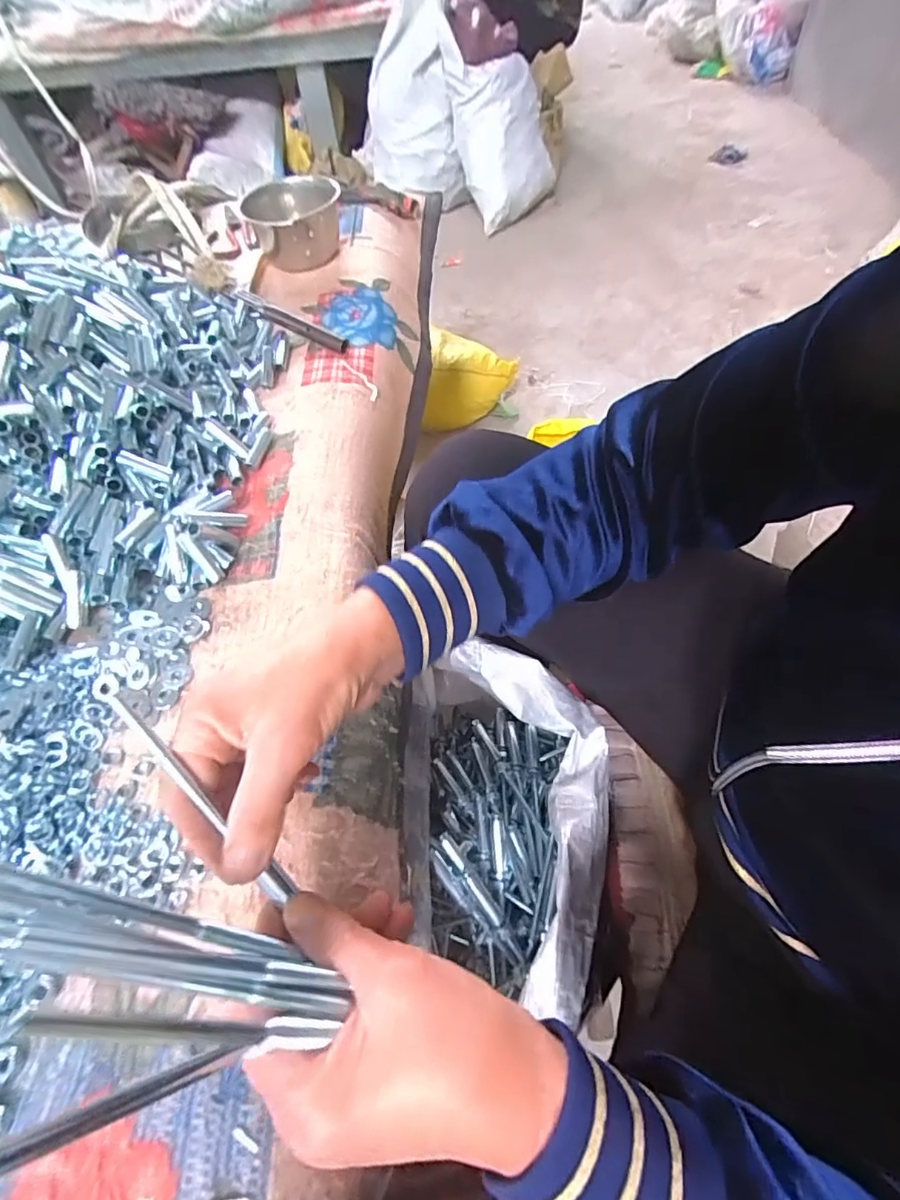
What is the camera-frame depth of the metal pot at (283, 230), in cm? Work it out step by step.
Edges: (239, 212), (338, 212)
True size across the view ≈ 12.2 cm
Size in pixels = 338 - 239 = 99 px
Focal length ≈ 530 px
Distance from the camera = focal length * true size / size in pixels = 530 * 12.2 / 99 = 65.3 cm
